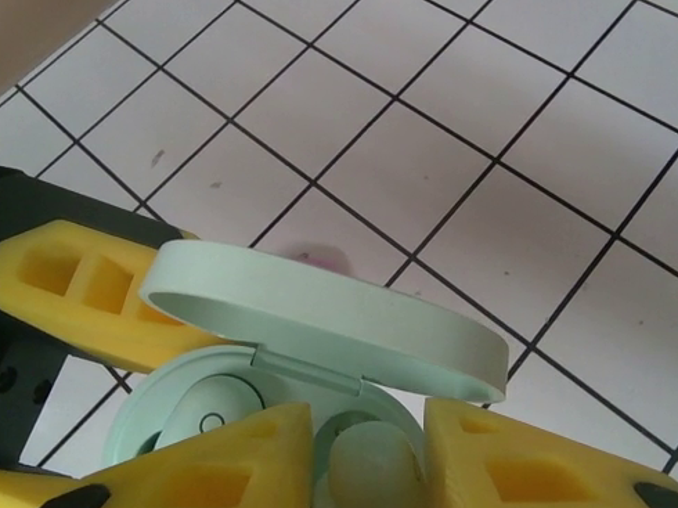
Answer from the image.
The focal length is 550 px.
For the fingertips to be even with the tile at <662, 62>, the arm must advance 14.7 inches.
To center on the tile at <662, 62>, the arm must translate right.
